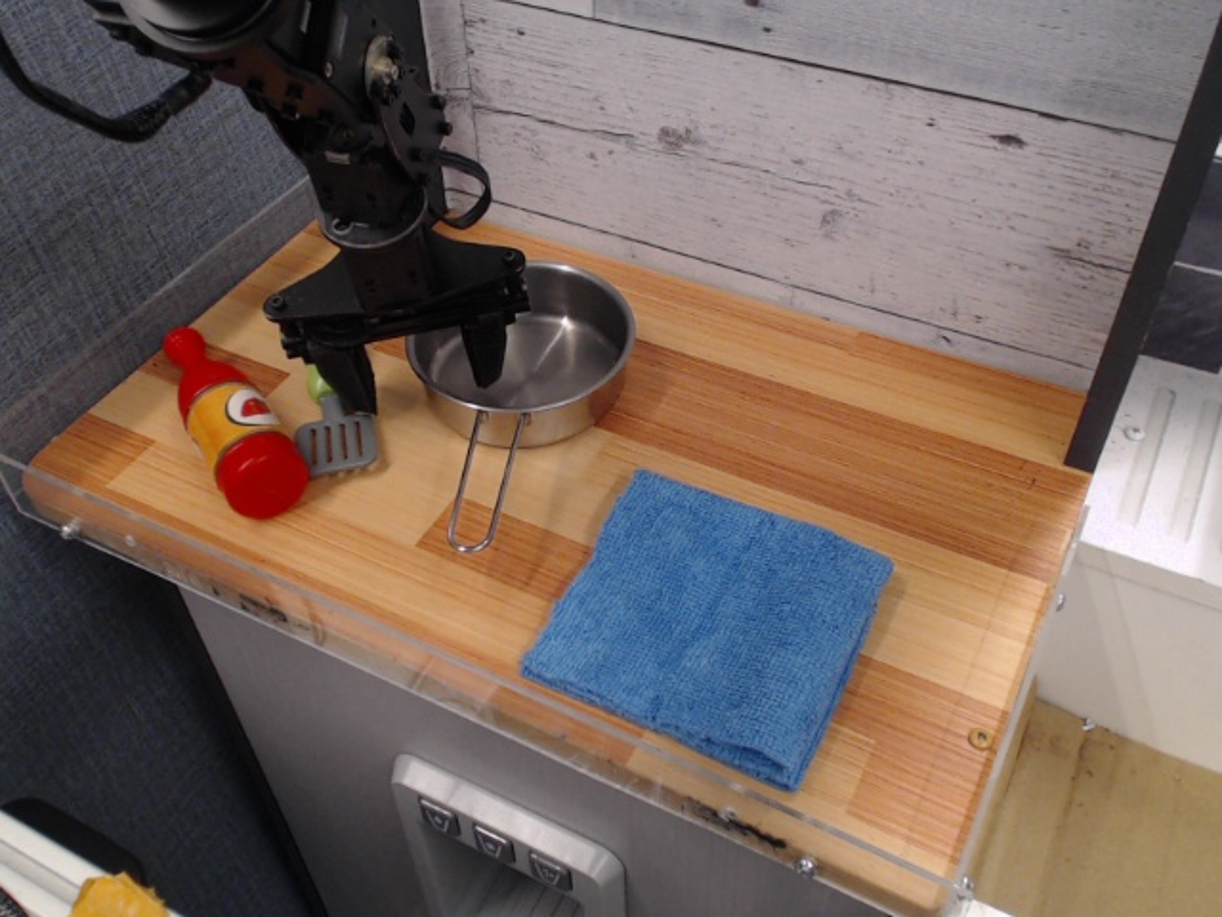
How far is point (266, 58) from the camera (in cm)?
31.1
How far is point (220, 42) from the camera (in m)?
0.286
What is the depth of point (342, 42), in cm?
33.2
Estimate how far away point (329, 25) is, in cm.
32.4
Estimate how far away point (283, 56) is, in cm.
31.5
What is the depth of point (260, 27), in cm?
28.6
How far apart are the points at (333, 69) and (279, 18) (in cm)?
2.5
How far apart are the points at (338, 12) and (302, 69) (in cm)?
2.2
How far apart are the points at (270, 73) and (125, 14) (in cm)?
4.0
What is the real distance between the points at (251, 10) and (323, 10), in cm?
4.7
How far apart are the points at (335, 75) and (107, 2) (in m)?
0.061
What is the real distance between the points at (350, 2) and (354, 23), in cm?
0.6
